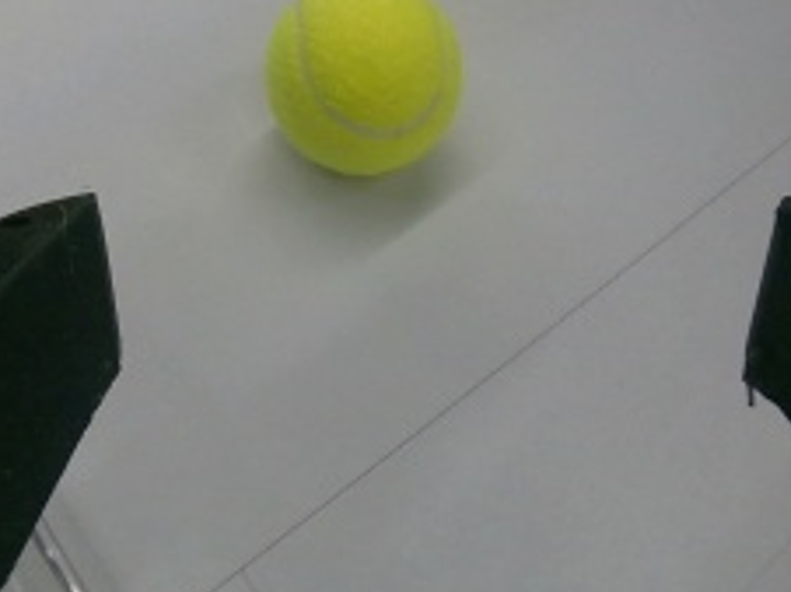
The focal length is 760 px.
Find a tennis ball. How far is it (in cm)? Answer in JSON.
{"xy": [362, 50], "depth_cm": 22.7}
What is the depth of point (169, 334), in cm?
23.7
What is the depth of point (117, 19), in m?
0.313
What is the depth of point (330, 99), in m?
0.232
